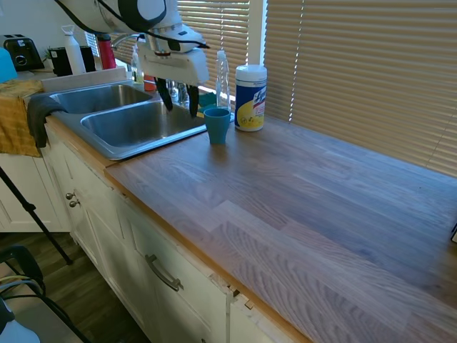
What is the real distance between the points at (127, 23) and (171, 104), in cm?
28.1
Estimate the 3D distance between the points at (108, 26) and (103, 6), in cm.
3.7
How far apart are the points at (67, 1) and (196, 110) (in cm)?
32.9
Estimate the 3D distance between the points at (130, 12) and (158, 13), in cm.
5.8
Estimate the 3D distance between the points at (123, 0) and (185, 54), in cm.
15.2
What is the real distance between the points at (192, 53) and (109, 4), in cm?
17.3
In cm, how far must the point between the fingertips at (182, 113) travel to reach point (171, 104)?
4.3
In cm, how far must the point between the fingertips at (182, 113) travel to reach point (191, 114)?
4.8
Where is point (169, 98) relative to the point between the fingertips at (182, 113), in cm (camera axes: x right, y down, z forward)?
-3.4, -3.8, 0.1
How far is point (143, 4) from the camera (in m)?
0.485
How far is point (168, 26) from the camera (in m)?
0.577
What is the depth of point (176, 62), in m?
0.627
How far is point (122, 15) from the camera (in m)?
0.476
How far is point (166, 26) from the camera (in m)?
0.574
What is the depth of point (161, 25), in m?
0.568
